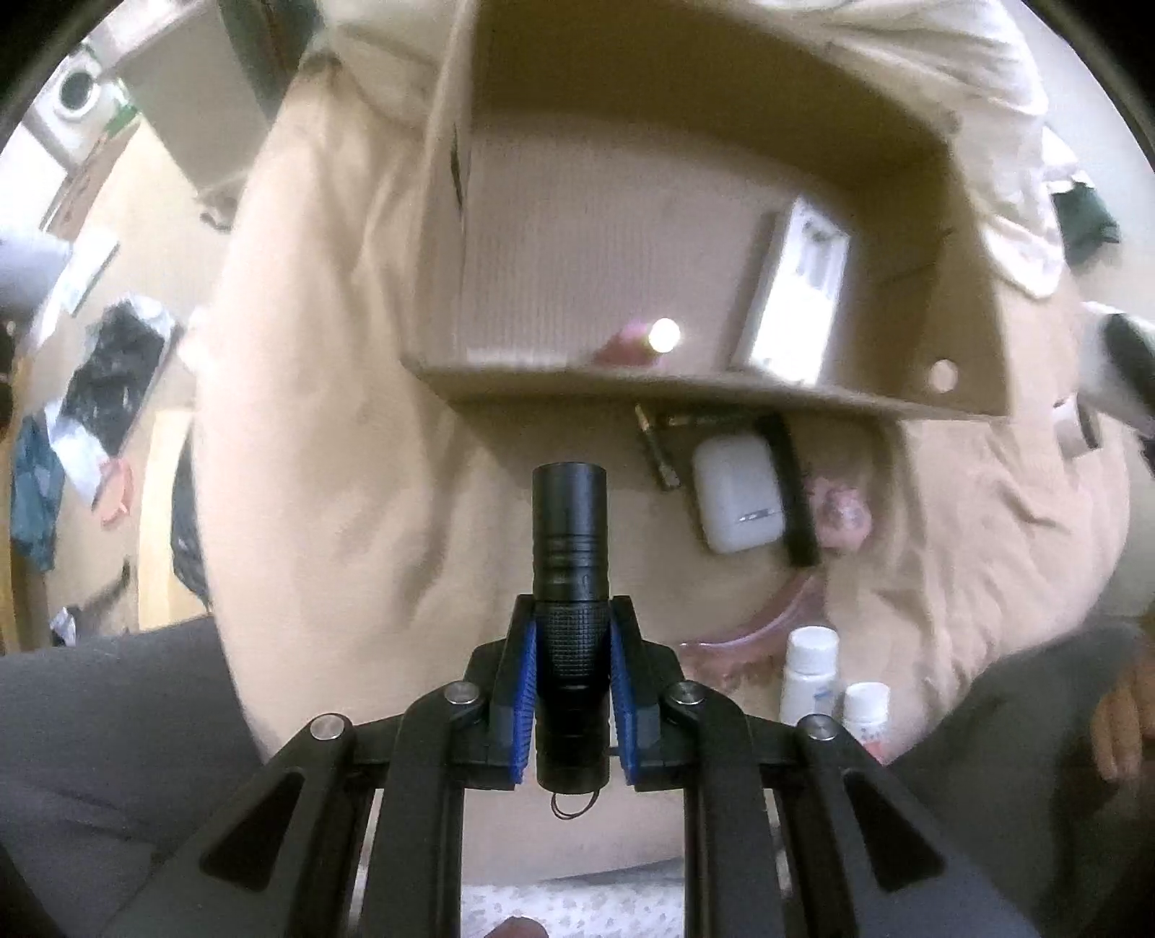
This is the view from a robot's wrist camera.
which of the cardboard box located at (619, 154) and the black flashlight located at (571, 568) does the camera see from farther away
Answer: The cardboard box
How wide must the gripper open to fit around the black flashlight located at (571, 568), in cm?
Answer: 1.8cm
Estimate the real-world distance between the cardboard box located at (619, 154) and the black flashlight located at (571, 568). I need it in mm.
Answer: 234mm
